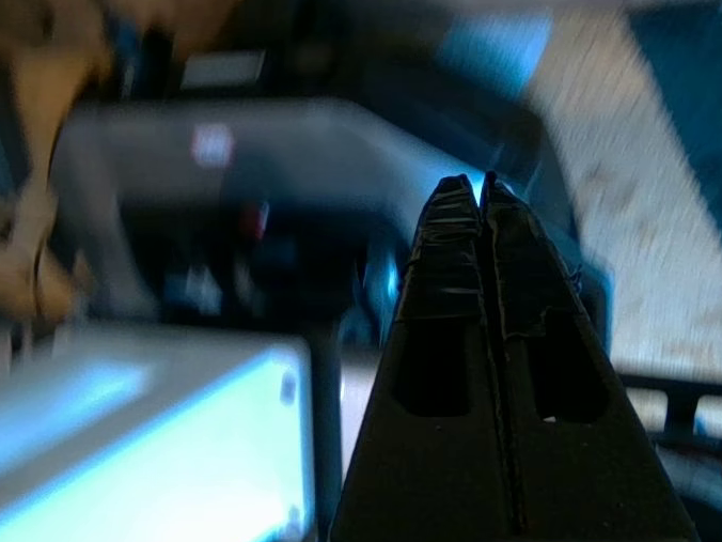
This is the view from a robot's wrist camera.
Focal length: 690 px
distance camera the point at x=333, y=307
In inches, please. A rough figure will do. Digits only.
27
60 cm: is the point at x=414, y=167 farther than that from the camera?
No.
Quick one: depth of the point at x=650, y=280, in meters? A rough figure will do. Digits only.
0.86
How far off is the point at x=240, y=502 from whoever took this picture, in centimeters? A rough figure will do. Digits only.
44
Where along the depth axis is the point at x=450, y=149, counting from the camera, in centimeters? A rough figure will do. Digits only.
51
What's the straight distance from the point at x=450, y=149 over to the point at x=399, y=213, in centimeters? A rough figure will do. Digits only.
7
